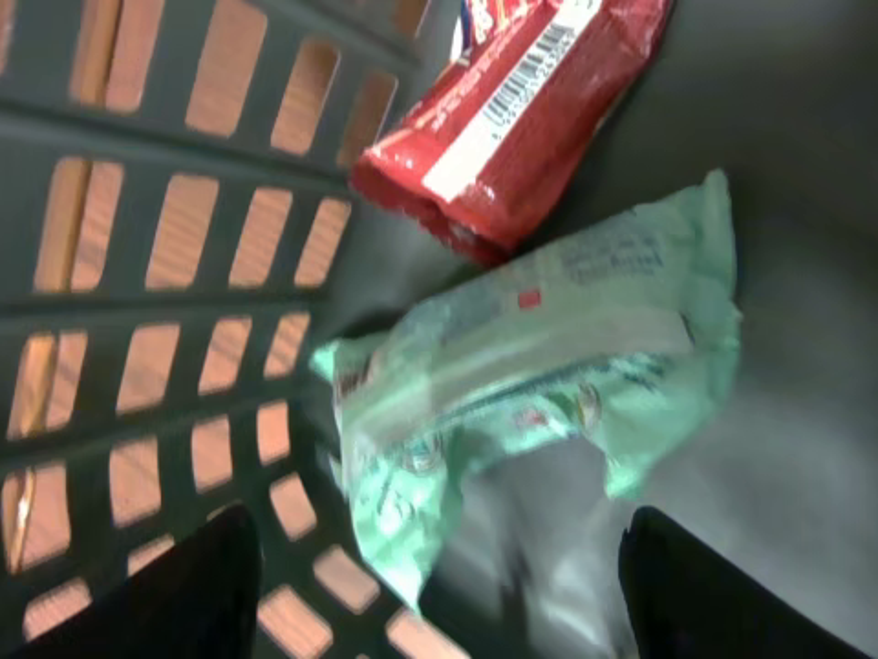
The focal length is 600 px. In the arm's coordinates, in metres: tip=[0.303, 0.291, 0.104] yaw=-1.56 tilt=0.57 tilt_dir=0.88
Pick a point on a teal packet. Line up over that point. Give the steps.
Teal packet: pixel (580, 346)
Where the gripper would land: (533, 448)
Error right in the picture: about 0.014 m
Error up in the picture: about 0.028 m
Picture right, in the arm's axes = (cos(yaw), sin(yaw)) = (cos(-1.56), sin(-1.56)) = (0.011, -1.000)
Picture up, in the arm's axes = (-sin(yaw), cos(yaw)) = (1.000, 0.011)
Move = error right * picture right + error up * picture up = 0.014 * (0.011, -1.000) + 0.028 * (1.000, 0.011) = (0.028, -0.014) m
New position = tip + move = (0.303, 0.291) + (0.028, -0.014) = (0.331, 0.277) m
Distance to move = sqrt(0.028^2 + (-0.014)^2) = 0.031 m
Lined up already (within 0.02 m)? 0.031 >= 0.02, so no
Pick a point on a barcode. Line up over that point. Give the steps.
Barcode: pixel (535, 66)
Where the gripper would land: (533, 448)
Error right in the picture: about -0.002 m
Error up in the picture: about 0.090 m
Picture right, in the arm's axes = (cos(yaw), sin(yaw)) = (cos(-1.56), sin(-1.56)) = (0.011, -1.000)
Picture up, in the arm's axes = (-sin(yaw), cos(yaw)) = (1.000, 0.011)
Move = error right * picture right + error up * picture up = -0.002 * (0.011, -1.000) + 0.090 * (1.000, 0.011) = (0.090, 0.003) m
New position = tip + move = (0.303, 0.291) + (0.090, 0.003) = (0.393, 0.294) m
Distance to move = sqrt(0.090^2 + 0.003^2) = 0.090 m
Lined up already (within 0.02 m)? 0.090 >= 0.02, so no
